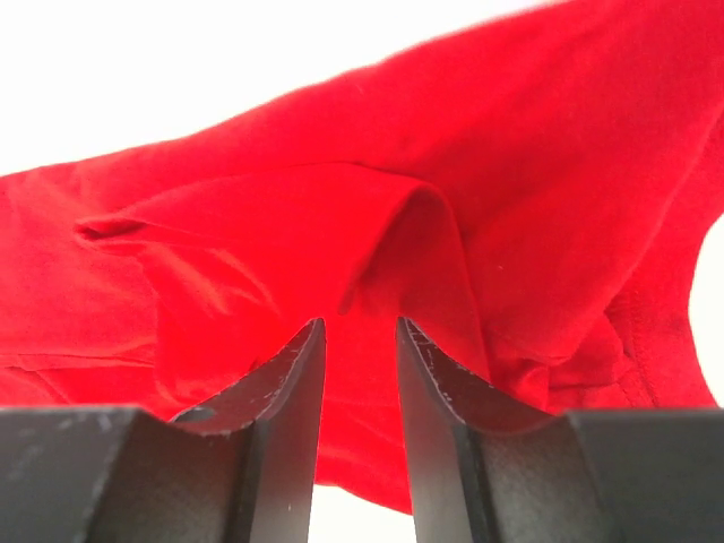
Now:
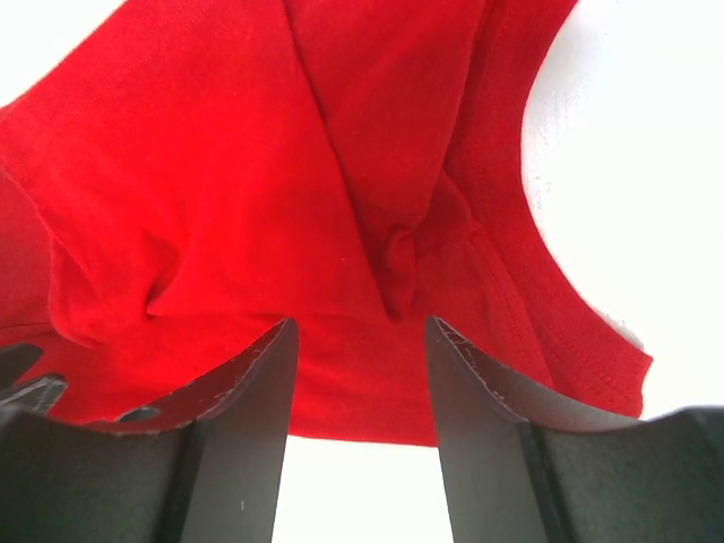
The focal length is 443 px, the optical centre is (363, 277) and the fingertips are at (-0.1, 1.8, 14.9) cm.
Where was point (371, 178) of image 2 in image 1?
[513, 311]
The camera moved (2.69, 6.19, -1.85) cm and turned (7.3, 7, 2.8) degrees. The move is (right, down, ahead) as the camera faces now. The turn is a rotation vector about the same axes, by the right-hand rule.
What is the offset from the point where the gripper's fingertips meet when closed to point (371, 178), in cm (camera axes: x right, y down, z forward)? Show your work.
Match in image 1: (513, 311)
Lens distortion: small
With the camera's turn undone = (513, 311) rotated by (-7.3, -7, -2.8) degrees = (460, 361)
Disparity in y = 361 - 178 = 183 px
Pixels from centre = 361 - 277 = 84 px
Depth = (focal length * move down - pixels from centre * move ahead) / disparity = (443 * 6.19 - 84 * (-1.85)) / 183 = (2742.17 - (-155.4)) / 183 = 2897.57 / 183 = 15.8 cm
Right of the camera = (x - centre x) * depth / focal length = (371 - 363) * 15.8 / 443 = 0.3 cm
Down from the camera = (y - centre y) * depth / focal length = (178 - 277) * 15.8 / 443 = -3.5 cm
From the fingertips = (right, down, depth) - fingertips = (0.3, -3.5, 15.8) - (-0.1, 1.8, 14.9) = (0.4, -5.3, 0.9) cm
Between the fingers? no
